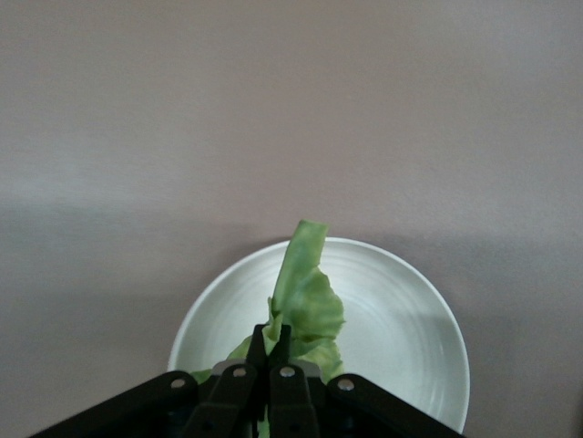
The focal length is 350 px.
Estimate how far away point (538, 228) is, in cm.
26.4
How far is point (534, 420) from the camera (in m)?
0.264
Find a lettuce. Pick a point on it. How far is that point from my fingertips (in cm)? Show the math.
Where the fingertips would meet: at (272, 356), depth ~ 16.4 cm
Lettuce: at (304, 297), depth ~ 15.5 cm
Forward = object depth - fingertip depth = 15.5 - 16.4 = -0.9 cm
Right of the fingertips ~ 1.5 cm
Down from the fingertips ~ -2.9 cm
Straight-line distance = sqrt(forward**2 + right**2 + down**2) = sqrt((-0.9)**2 + 1.5**2 + (-2.9)**2) = 3.4 cm
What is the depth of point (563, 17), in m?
0.266
